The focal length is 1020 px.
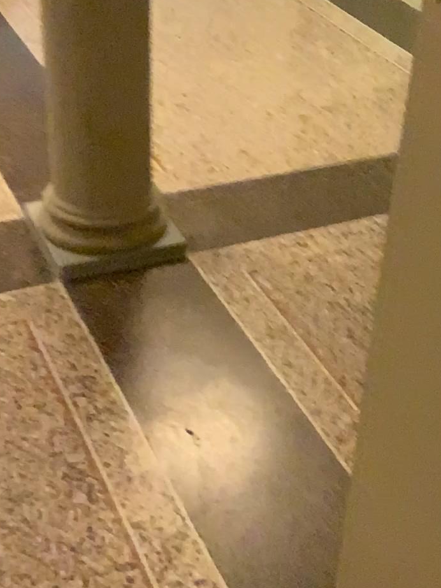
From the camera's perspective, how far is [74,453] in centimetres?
320

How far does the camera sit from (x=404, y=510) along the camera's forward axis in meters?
1.75

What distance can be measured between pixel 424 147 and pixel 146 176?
2.71 meters

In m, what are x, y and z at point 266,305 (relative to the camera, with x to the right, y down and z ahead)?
(0.18, 0.04, 3.90)

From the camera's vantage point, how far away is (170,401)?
342 cm

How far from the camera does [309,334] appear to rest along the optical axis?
3.73 metres

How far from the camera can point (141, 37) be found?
372 cm

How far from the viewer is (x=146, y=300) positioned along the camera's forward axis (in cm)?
392

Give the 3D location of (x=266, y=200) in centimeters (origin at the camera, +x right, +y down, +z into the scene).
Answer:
(20, -42, 453)

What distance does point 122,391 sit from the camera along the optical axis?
3451mm

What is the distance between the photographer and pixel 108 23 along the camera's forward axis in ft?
12.0

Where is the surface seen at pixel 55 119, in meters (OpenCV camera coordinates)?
(-0.63, -0.67, 3.89)

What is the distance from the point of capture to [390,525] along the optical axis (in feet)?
5.85
